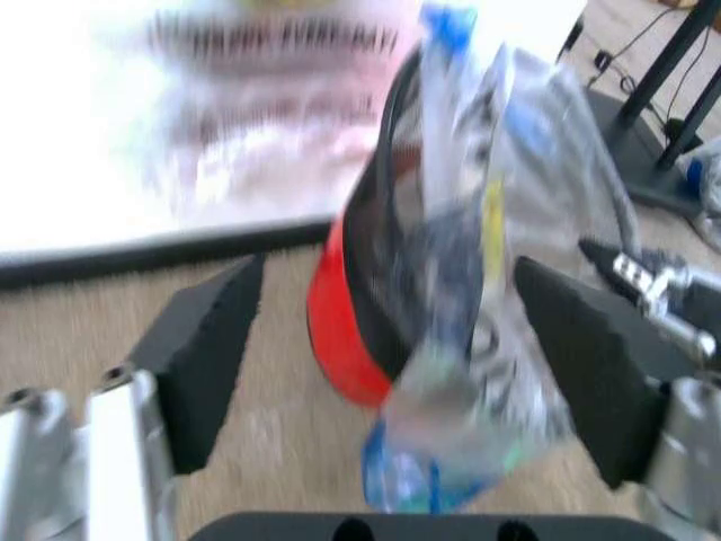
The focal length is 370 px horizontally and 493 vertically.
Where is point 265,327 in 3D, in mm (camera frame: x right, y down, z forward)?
(-145, 64, 562)

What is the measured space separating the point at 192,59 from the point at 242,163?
0.304 ft

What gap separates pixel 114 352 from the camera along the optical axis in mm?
475

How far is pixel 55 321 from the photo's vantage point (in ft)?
1.538

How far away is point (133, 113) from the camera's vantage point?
0.317m

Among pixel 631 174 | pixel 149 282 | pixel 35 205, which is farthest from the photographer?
pixel 631 174

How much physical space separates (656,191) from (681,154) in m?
0.207

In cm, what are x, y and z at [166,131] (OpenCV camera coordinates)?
(-18.1, -9.9, 34.0)

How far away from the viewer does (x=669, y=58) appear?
1128mm

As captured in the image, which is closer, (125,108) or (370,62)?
(125,108)

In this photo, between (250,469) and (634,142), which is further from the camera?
(634,142)

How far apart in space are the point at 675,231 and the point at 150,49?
1394mm

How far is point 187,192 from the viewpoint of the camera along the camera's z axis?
0.363 metres

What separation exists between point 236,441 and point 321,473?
4.55 inches

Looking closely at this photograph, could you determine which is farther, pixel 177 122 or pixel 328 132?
pixel 328 132

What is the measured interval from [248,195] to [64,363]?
27.9 cm

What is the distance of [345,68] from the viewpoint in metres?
0.418

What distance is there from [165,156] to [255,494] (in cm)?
30.9

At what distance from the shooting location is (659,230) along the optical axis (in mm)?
1086

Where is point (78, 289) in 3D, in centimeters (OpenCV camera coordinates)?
(-38.6, 1.7, 49.5)

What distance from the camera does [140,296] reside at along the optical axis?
519 millimetres

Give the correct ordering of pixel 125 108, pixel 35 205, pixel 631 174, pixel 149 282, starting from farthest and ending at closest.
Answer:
pixel 631 174
pixel 149 282
pixel 35 205
pixel 125 108

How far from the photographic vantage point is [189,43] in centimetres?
31.8
